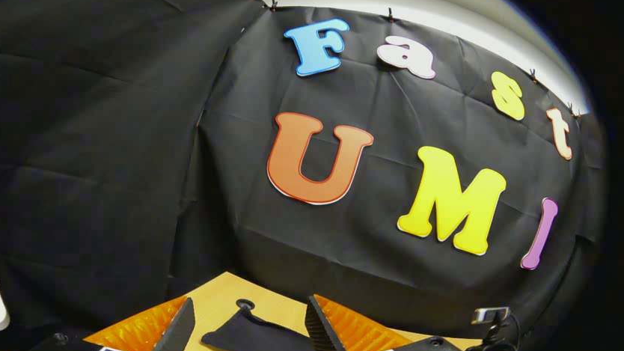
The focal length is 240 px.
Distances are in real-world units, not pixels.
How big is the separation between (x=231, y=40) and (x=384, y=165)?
845 mm

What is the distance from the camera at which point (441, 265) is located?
608 millimetres

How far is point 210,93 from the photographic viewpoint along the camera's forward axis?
833mm

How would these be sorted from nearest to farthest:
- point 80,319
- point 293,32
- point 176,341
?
1. point 176,341
2. point 80,319
3. point 293,32

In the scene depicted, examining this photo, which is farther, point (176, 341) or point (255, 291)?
point (255, 291)

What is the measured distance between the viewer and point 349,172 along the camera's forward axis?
0.70 m

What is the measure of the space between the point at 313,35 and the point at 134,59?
0.70 metres

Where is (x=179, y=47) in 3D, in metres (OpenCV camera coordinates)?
(-0.437, -0.558, 0.663)

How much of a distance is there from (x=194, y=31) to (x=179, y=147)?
539 millimetres

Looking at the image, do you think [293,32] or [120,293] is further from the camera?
[293,32]

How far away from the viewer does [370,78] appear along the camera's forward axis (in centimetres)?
77.3

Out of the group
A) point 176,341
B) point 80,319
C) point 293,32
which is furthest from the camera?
point 293,32

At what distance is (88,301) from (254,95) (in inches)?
42.70

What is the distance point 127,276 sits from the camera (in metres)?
0.60

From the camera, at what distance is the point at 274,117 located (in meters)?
0.82

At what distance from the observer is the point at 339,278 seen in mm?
650

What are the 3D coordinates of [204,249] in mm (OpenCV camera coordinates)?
(-389, 309, 775)

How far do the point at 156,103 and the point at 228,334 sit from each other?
0.80 m

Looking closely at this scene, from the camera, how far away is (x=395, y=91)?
0.74m

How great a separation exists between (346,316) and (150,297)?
98.9 cm

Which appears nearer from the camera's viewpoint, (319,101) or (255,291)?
(255,291)

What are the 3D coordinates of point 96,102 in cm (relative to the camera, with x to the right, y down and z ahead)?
(-60.8, -28.3, 46.8)

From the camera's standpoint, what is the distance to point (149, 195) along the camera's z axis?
67.3cm
